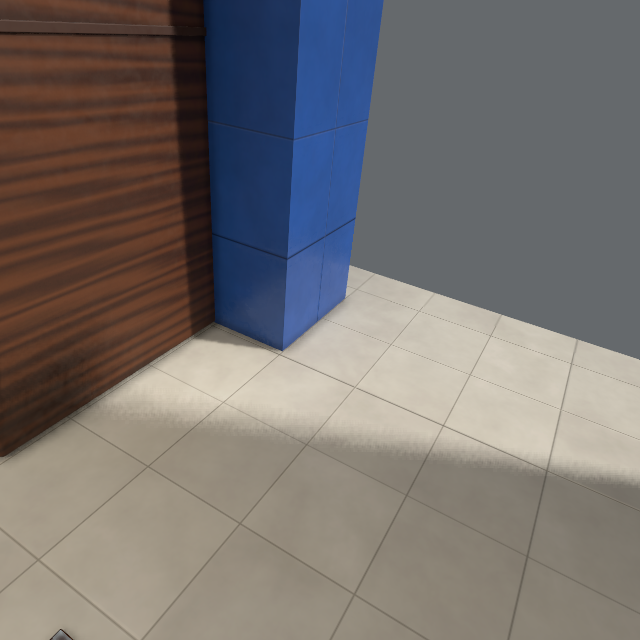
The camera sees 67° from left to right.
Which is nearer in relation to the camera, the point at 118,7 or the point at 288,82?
the point at 118,7

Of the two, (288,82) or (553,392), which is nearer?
(288,82)

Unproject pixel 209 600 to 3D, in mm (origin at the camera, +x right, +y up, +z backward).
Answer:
(-224, -568, -984)

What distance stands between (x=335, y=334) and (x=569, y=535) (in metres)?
0.97

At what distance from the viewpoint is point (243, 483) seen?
4.038 feet

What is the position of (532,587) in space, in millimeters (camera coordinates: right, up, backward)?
(466, -586, -1064)

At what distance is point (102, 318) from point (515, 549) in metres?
1.21

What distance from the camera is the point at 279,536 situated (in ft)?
3.66

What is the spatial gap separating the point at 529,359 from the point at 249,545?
1232 mm

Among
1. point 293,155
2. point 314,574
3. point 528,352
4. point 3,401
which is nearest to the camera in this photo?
point 314,574

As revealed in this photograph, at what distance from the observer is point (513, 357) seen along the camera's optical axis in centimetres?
180.7

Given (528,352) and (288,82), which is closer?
(288,82)

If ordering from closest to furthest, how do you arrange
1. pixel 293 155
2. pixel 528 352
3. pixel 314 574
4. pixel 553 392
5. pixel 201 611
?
1. pixel 201 611
2. pixel 314 574
3. pixel 293 155
4. pixel 553 392
5. pixel 528 352

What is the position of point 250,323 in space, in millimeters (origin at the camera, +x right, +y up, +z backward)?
(-249, -13, -1737)

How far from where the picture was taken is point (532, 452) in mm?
1406

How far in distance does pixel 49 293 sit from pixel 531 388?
1.49m

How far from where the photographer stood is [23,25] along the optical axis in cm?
93.3

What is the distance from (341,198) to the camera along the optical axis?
171.6 cm

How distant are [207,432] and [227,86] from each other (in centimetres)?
97.4

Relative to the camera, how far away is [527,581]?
1.07m

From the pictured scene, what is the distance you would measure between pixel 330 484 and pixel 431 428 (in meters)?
0.38

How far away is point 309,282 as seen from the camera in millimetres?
1718

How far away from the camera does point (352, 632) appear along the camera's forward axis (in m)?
0.96
